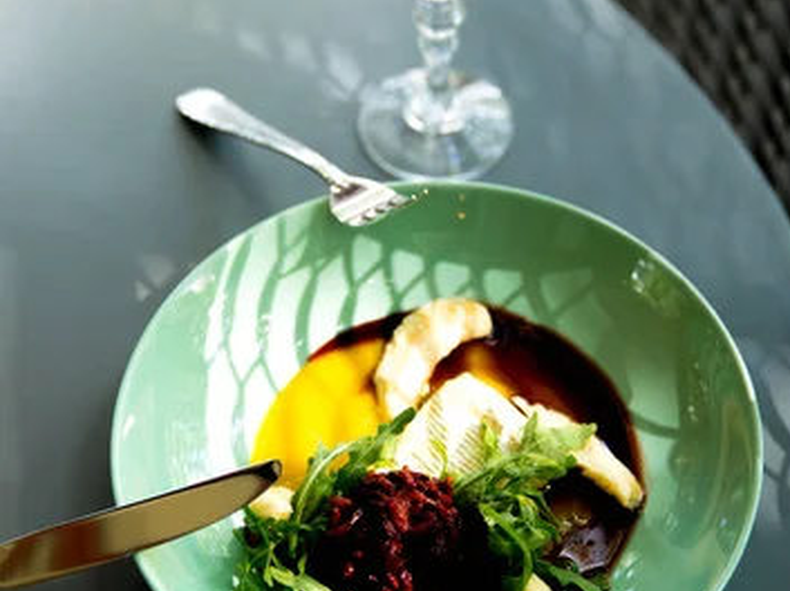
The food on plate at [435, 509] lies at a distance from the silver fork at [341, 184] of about 18.1 cm.
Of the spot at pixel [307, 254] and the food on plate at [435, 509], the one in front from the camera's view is the food on plate at [435, 509].
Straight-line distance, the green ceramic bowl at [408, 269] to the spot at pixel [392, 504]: 15.3 cm.
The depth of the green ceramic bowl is 86.1 cm.
